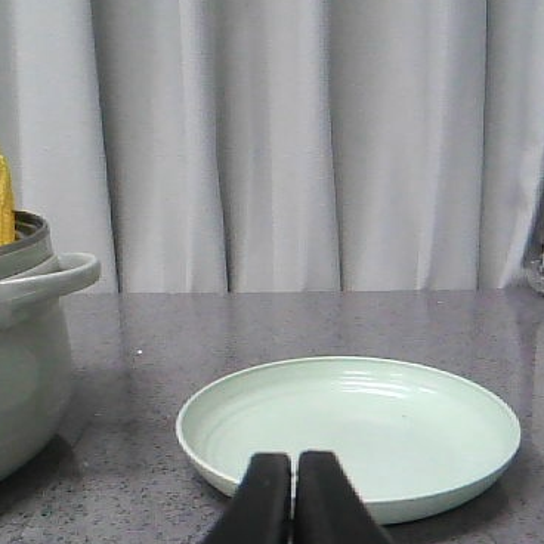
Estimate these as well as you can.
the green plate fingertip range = 33.9 cm
